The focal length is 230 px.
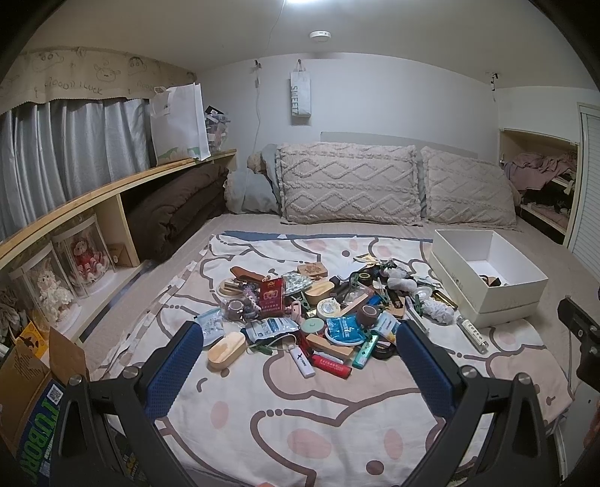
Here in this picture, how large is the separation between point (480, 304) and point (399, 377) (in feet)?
0.786

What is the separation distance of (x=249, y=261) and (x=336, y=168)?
22.64 inches

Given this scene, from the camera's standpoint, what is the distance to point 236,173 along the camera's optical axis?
3.378 feet

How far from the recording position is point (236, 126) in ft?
4.240

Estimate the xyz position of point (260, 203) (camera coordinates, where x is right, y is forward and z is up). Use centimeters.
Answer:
(-17.9, 107.6, 25.6)

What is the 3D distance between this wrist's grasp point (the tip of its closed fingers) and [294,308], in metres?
0.346

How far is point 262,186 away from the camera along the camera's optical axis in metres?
1.049

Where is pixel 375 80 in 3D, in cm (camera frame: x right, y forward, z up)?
(48.3, 104.6, 108.9)

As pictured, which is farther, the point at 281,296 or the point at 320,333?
the point at 281,296

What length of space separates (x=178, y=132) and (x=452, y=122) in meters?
1.629

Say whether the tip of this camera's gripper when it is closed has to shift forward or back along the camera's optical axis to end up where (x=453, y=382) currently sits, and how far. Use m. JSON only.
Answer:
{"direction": "back", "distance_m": 0.073}

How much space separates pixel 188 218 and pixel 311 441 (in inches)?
31.56

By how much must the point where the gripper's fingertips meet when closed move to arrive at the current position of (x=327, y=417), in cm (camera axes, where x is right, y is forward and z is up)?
(4.3, 14.2, -19.6)

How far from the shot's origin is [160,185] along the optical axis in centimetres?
77.8

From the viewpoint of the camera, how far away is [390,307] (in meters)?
0.471

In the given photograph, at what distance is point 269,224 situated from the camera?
1005 millimetres

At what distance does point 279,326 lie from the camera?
0.426 meters

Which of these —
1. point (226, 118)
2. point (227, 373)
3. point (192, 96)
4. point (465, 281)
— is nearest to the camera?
point (227, 373)

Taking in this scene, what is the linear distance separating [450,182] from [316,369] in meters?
1.057

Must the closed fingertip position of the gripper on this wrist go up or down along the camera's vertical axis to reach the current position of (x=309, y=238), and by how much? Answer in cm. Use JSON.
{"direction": "up", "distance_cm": 9.6}

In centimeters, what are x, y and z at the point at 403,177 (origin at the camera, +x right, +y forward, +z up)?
(48.9, 94.1, 36.8)

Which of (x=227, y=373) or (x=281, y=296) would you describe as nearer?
(x=227, y=373)

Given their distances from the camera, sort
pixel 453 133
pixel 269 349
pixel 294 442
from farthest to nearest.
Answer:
pixel 453 133
pixel 269 349
pixel 294 442

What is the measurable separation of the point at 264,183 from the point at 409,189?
69.1cm

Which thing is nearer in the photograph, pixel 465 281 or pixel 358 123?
pixel 465 281

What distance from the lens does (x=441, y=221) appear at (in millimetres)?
951

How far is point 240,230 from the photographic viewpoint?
0.931m
